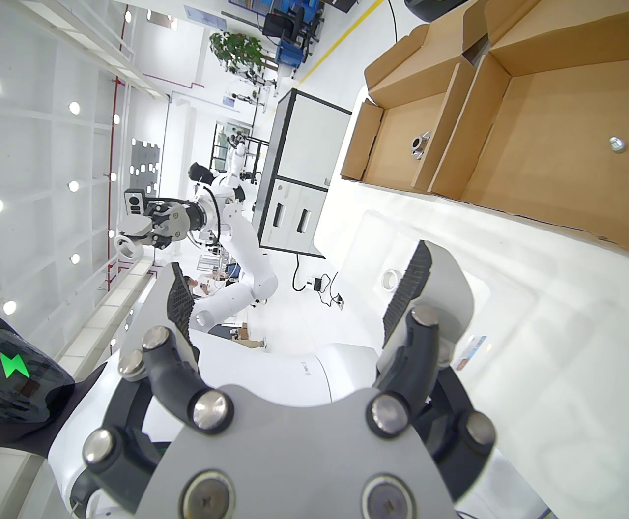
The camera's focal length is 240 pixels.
sensor-to-surface at (361, 349) distance (metres)	0.6
Euclidean the surface at (71, 95)–the surface at (376, 456) (metres)	5.9
closer to camera (the surface at (112, 334) vs the surface at (292, 51))	surface at (292, 51)
which farther the surface at (182, 62) or the surface at (71, 95)	surface at (182, 62)
depth of the surface at (262, 241) (metres)	1.2
